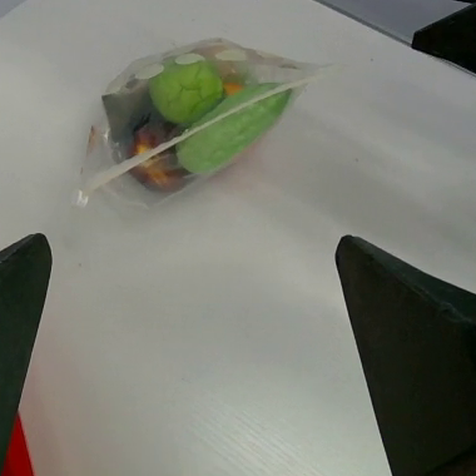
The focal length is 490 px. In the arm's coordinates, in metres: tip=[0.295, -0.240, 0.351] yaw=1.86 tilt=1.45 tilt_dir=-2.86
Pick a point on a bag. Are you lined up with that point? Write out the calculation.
Bag: at (178, 119)
Going straight down, the gripper lands at: (169, 419)
Gap right in the image ≈ -0.005 m
Gap up in the image ≈ 0.253 m
Image right, in the arm's axes = (cos(yaw), sin(yaw)) = (cos(1.86), sin(1.86)) = (-0.285, 0.958)
Image up, in the arm's axes = (-sin(yaw), cos(yaw)) = (-0.958, -0.285)
Move = gap right × image right + gap up × image up = -0.005 × (-0.285, 0.958) + 0.253 × (-0.958, -0.285) = (-0.241, -0.077) m
Target = tip + move = (0.295, -0.240) + (-0.241, -0.077) = (0.054, -0.317) m
Distance to move = √((-0.241)² + (-0.077)²) = 0.253 m
Lined up (within 0.02 m)? 0.253 ≥ 0.02, so no
